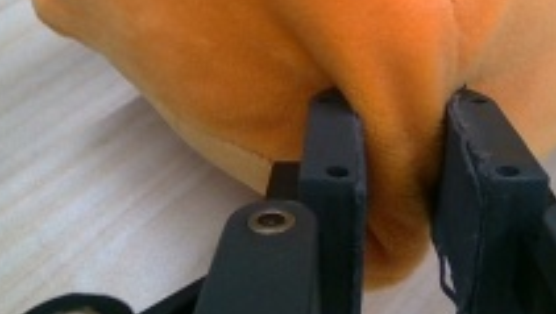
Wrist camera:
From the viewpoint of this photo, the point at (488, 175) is 70 millimeters away.
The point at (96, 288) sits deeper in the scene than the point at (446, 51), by 63 millimeters.
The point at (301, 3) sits 81 millimeters from the camera.
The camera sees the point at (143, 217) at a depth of 156 millimeters.
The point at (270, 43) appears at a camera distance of 91 millimeters.
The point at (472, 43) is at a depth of 85 millimeters.
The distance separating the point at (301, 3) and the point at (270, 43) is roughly 12 millimeters.
